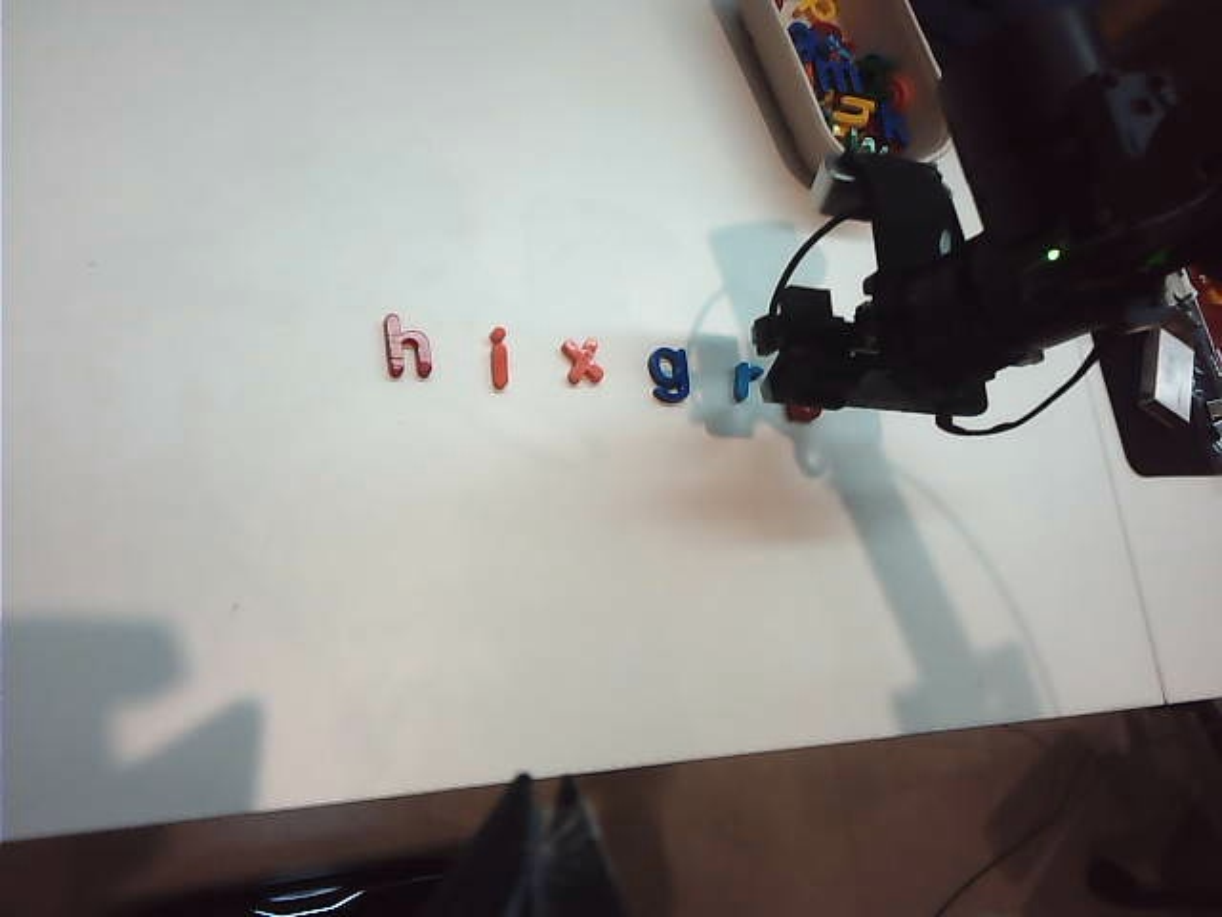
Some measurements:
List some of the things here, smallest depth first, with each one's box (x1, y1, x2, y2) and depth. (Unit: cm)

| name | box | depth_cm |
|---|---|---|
| red plastic letter | [384, 313, 433, 378] | 42.9 |
| red letter i | [491, 327, 510, 392] | 44.8 |
| red letter x | [561, 338, 605, 386] | 46.7 |
| dark blue plastic letter | [647, 348, 689, 403] | 49.5 |
| beige plastic bin | [739, 0, 949, 176] | 59.6 |

